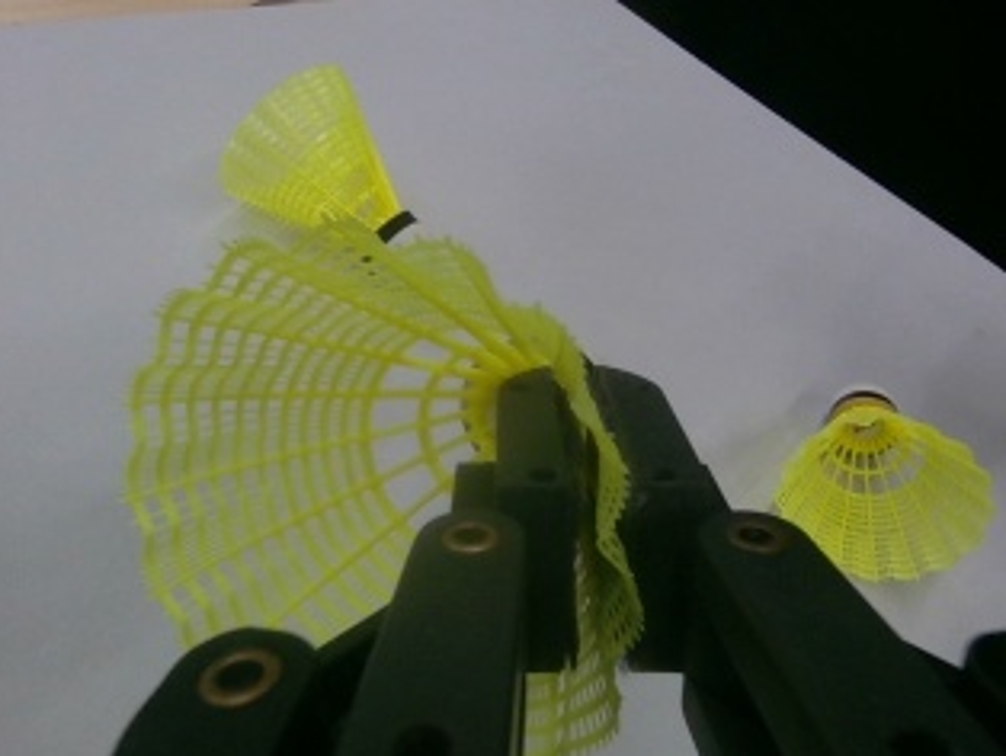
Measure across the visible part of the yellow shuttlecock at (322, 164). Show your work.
Real size ≈ 5.1 cm
Edge pixels: (247, 200), (372, 142)
Size in the image = √((372 - 247)² + (200 - 142)²) = 138 px
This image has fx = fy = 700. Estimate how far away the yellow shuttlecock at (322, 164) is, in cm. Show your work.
Depth = focal length × real size / size in the image = 700 × 5.1 / 138 = 25.9 cm
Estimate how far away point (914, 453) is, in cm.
25.7
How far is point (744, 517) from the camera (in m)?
0.08
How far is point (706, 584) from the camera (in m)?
0.07
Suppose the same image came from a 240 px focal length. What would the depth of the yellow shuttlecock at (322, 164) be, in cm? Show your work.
Depth = focal length × real size / size in the image = 240 × 5.1 / 138 = 8.9 cm
